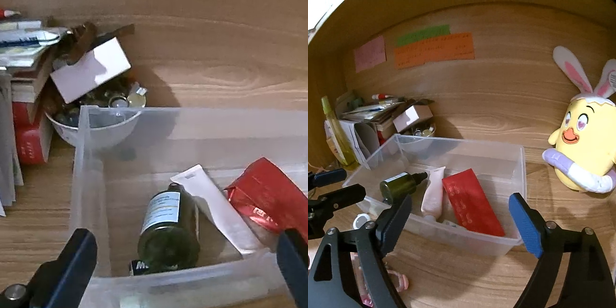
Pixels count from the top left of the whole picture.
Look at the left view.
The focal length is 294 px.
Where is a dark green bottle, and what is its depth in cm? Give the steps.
Position in the image: (168, 226)
Endpoints: (142, 226), (199, 242)
Size in the image = √((199 - 142)² + (242 - 226)²) = 59 px
Physical size ≈ 3.9 cm
Distance = focal length × physical size / size in the image = 294 × 3.9 / 59 = 19.4 cm
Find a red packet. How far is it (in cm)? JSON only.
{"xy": [278, 201], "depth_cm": 26.1}
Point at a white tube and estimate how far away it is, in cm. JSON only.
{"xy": [217, 201], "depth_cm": 26.2}
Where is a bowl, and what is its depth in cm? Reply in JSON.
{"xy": [97, 125], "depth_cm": 25.3}
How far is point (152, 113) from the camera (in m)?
0.255
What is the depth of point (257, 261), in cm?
14.9
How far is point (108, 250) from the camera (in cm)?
22.1
